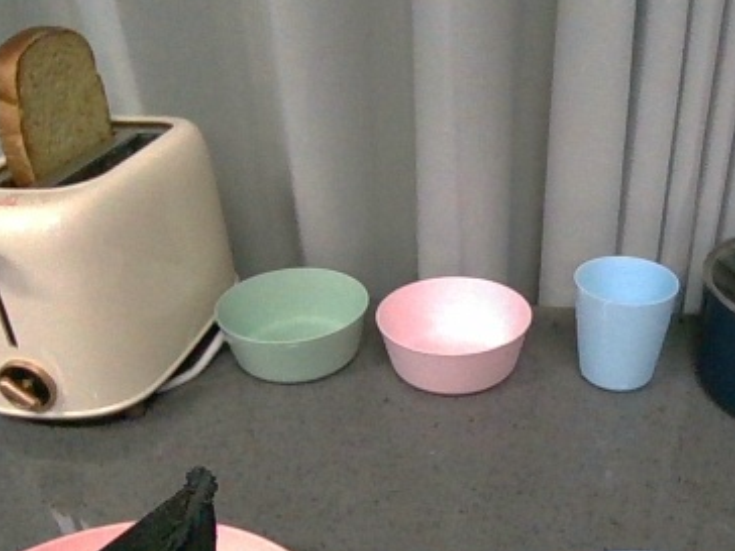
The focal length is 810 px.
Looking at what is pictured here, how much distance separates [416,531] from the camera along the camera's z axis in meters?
0.464

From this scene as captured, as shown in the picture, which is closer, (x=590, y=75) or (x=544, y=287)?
(x=590, y=75)

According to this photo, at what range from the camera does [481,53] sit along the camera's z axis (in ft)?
1.964

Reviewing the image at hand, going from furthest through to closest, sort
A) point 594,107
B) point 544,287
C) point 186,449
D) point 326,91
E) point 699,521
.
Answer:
point 544,287, point 326,91, point 594,107, point 186,449, point 699,521

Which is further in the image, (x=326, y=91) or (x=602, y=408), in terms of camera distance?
(x=326, y=91)

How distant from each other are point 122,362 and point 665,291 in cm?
38.1

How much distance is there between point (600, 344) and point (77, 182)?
1.221 ft

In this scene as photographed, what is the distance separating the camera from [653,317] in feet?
1.749

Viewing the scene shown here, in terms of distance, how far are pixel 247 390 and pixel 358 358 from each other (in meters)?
0.088

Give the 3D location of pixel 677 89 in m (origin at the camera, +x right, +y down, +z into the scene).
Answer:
(0.226, -0.137, 0.573)

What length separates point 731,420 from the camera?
53.0 centimetres

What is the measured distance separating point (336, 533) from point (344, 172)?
31.9 centimetres

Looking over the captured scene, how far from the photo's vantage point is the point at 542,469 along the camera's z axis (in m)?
0.503

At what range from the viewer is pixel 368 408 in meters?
0.574

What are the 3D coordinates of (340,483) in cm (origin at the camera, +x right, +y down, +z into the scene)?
(-1.7, 13.1, 50.7)

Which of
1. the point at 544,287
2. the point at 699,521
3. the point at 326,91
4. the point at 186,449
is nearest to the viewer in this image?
the point at 699,521

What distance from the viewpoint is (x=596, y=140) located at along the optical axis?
60.4 centimetres

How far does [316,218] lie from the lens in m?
0.700

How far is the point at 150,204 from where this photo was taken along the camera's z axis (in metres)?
0.584

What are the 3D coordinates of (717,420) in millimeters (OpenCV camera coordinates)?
(245, 101, 532)

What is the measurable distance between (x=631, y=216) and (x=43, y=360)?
0.439 metres

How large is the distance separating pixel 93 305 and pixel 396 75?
0.289 meters

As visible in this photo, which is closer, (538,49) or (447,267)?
(538,49)
